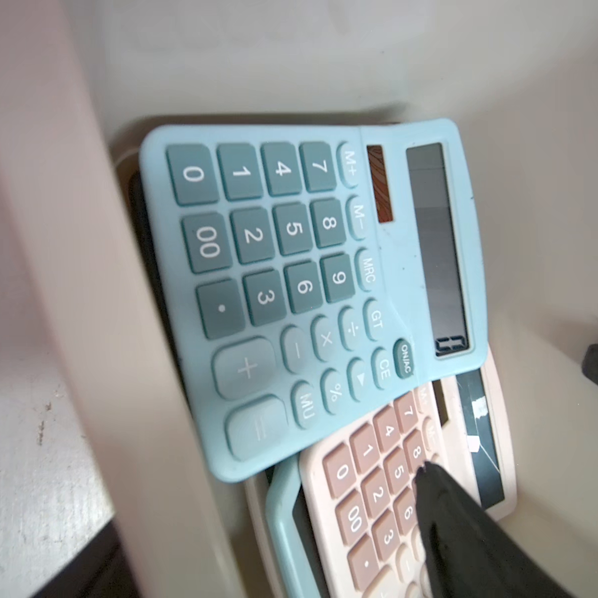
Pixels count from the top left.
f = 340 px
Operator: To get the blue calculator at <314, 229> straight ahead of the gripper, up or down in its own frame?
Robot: The gripper should go up.
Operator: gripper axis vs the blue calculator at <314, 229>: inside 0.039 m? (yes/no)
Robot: no
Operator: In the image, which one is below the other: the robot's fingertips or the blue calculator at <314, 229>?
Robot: In the image, the robot's fingertips are below the blue calculator at <314, 229>.
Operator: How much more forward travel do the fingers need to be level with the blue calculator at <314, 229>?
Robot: That'd be 0.07 m.
